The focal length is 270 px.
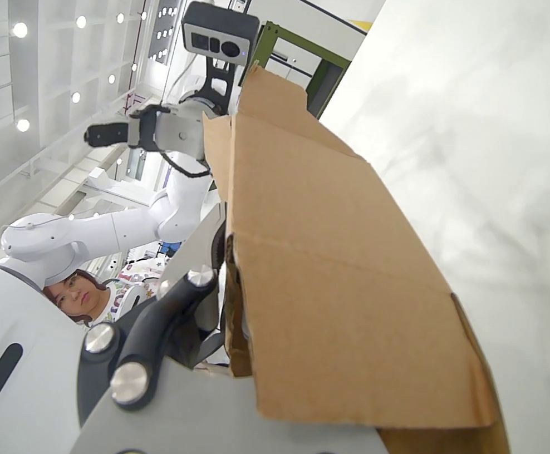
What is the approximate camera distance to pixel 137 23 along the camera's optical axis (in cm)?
554.3

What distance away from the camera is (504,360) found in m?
0.201

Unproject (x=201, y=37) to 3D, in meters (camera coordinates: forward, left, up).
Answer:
(0.211, 0.065, 0.168)

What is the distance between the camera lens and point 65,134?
15.603ft

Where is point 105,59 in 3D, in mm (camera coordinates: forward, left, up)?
(5051, 3746, 3701)

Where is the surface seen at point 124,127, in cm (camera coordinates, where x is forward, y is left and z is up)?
(21.2, 13.2, 8.8)

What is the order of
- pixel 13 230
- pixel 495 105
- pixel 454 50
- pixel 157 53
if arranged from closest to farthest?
pixel 495 105 → pixel 454 50 → pixel 13 230 → pixel 157 53

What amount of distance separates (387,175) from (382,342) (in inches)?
13.03

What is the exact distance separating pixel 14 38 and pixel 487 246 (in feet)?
19.249

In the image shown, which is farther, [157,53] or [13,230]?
[157,53]

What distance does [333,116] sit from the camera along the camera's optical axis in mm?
542

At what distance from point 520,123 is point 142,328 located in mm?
309

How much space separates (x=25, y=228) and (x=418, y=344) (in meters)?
0.625

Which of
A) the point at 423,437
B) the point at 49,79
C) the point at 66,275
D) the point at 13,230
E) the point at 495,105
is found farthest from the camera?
the point at 49,79

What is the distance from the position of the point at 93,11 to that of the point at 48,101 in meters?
2.021

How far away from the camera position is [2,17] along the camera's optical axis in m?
2.802

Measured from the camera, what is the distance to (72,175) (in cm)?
494.9

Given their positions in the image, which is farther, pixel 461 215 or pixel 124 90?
pixel 124 90

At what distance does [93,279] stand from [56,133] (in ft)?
18.270

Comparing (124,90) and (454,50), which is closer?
(454,50)

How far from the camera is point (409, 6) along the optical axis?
1.286 ft

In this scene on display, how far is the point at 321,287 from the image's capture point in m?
0.070

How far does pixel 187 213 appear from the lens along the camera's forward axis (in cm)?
56.9
